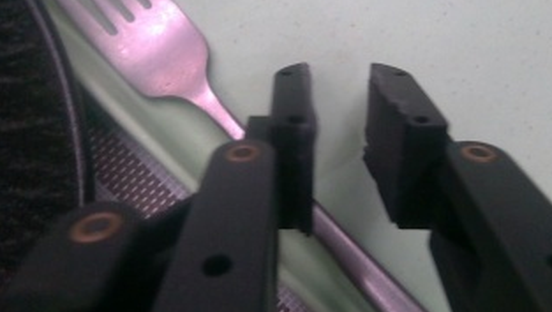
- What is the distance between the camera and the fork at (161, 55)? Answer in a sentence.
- In camera coordinates, the fork at (161, 55) has a depth of 4.2 in.
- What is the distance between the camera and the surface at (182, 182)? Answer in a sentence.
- In camera coordinates, the surface at (182, 182) has a depth of 4.4 in.
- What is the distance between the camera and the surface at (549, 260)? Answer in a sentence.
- In camera coordinates, the surface at (549, 260) has a depth of 2.0 in.
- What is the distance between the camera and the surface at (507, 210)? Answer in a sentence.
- In camera coordinates, the surface at (507, 210) has a depth of 2.3 in.
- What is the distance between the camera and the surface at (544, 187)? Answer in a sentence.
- In camera coordinates, the surface at (544, 187) has a depth of 4.6 in.
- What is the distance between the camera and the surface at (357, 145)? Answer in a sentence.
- In camera coordinates, the surface at (357, 145) has a depth of 4.4 in.
